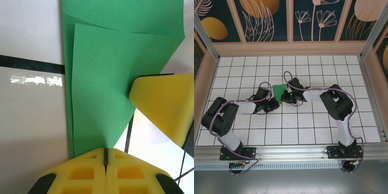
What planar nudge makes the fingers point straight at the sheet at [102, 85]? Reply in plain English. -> Approximately 0.2 cm left and 4.0 cm up.
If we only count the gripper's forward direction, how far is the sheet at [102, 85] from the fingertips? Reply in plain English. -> 1.1 cm along the approach axis.
